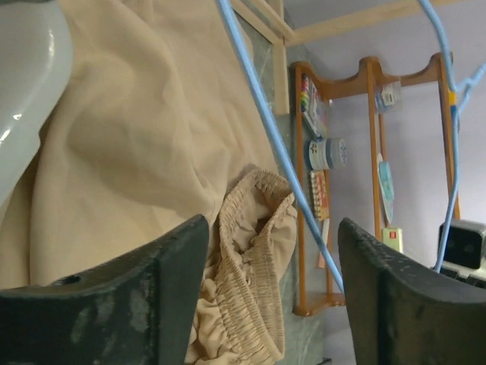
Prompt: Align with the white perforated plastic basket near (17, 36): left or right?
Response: left

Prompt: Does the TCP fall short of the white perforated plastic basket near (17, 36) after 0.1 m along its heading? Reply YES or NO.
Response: NO

